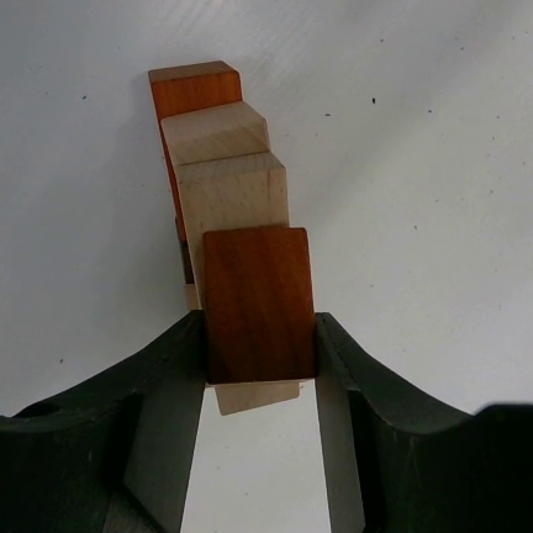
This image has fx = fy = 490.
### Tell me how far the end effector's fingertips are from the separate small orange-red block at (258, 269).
About 22 millimetres.

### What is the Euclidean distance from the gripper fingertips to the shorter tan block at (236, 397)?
The shorter tan block at (236, 397) is 36 millimetres away.

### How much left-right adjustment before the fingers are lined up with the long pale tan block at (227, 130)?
Should be 9 millimetres to the left.

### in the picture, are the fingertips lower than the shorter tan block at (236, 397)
No.

